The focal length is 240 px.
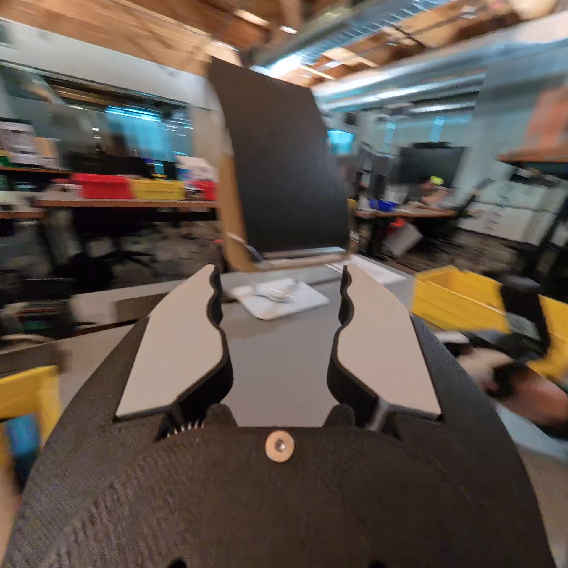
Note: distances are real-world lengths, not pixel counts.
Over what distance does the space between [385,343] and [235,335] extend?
1.446 ft

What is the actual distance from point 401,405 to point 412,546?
0.027m

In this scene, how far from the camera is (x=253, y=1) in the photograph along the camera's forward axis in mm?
3470

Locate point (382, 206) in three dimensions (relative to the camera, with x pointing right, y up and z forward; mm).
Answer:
(1240, 972, 2994)

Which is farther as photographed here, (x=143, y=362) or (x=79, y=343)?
(x=79, y=343)

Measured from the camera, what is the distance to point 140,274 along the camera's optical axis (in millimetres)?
2272

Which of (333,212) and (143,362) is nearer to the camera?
(143,362)

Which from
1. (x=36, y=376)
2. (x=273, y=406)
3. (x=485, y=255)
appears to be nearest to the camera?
(x=36, y=376)

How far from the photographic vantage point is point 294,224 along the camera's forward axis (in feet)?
1.683

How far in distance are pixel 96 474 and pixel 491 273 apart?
2.650m

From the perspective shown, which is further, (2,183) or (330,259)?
(2,183)

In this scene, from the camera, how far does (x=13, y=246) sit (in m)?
2.496

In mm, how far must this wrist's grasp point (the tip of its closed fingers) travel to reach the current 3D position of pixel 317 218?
430

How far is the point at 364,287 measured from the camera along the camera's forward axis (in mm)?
105

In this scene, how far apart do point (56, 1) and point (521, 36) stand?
6.983m

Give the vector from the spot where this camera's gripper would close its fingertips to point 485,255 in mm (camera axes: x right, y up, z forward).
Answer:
(3566, 502, 4082)

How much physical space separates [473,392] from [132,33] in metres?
7.198

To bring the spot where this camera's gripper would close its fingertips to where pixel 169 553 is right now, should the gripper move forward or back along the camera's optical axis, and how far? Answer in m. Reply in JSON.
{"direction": "back", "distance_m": 0.106}

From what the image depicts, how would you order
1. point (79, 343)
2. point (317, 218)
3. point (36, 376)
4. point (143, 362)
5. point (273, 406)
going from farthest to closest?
point (317, 218), point (79, 343), point (273, 406), point (36, 376), point (143, 362)

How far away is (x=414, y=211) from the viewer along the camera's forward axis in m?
3.377

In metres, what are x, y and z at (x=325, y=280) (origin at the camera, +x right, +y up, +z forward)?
(0.137, 0.010, 0.792)

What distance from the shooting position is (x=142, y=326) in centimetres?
8.6

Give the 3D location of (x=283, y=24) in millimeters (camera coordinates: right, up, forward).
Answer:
(-12, 4183, 3840)

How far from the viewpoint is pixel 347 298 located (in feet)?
0.324

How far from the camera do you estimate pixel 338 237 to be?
0.575 m

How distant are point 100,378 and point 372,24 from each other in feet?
13.295

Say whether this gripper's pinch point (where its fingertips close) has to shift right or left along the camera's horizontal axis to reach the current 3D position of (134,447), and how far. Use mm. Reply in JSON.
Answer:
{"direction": "left", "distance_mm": 32}
